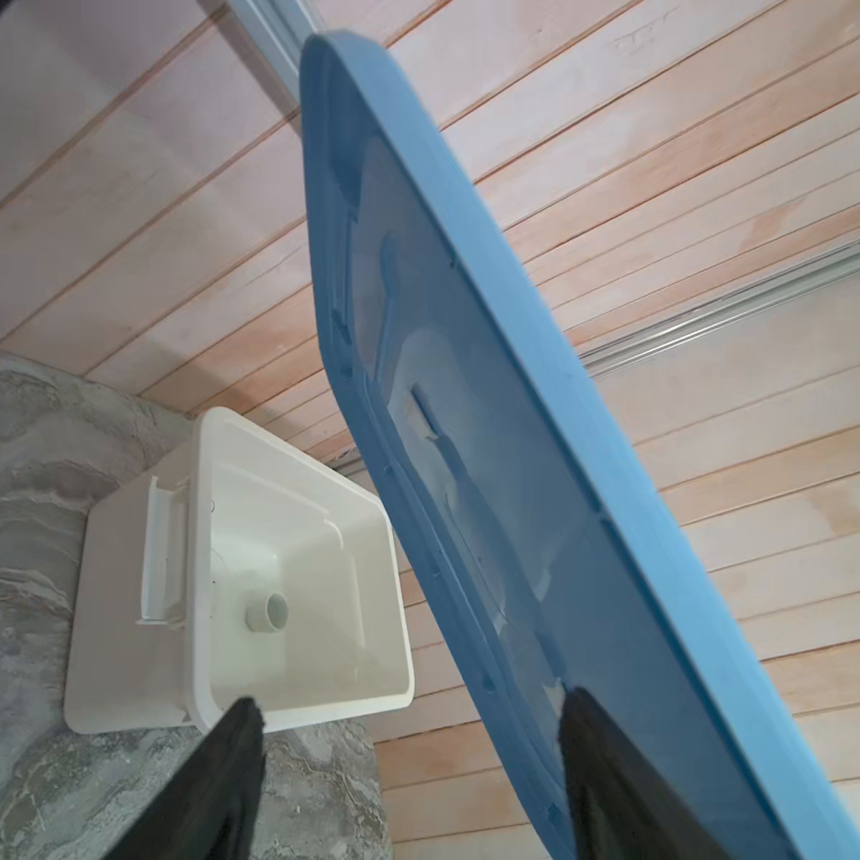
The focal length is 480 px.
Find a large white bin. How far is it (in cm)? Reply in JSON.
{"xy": [236, 529], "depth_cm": 58.9}
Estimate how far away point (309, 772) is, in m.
0.608
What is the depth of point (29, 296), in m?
0.393
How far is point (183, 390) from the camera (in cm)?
57.4
